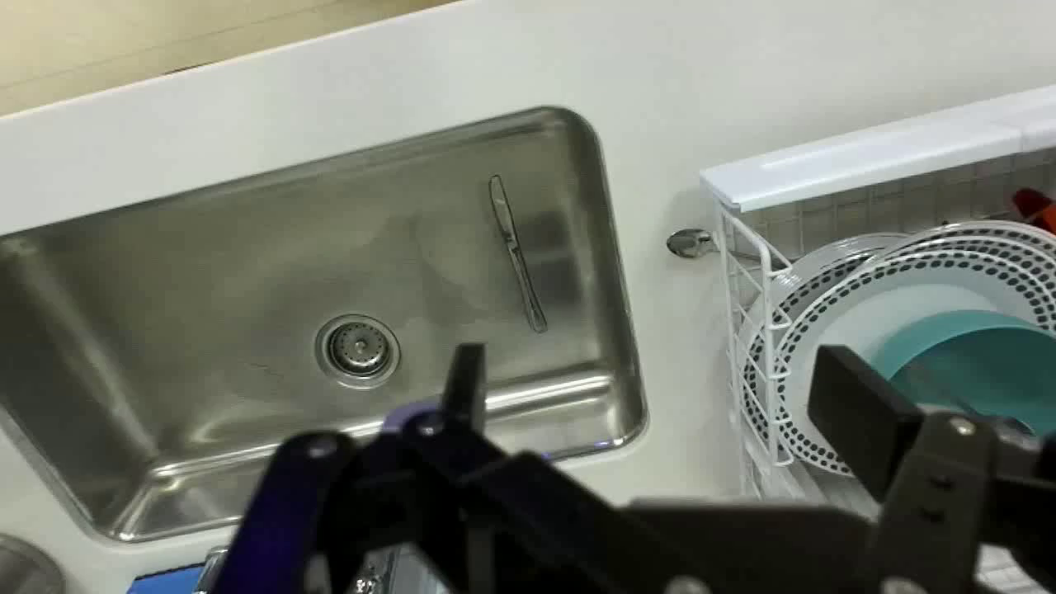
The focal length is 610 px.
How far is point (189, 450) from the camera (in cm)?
88.7
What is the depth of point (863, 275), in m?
0.550
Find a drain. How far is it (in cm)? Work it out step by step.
Location: (357, 347)
Endpoints: (317, 351), (398, 351)
Size in the image = 398 - 317 = 81 px
Actual size: about 11.2 cm
Distance from the camera = focal length * actual size / size in the image = 610 * 11.2 / 81 = 84.3 cm
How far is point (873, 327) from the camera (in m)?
0.575
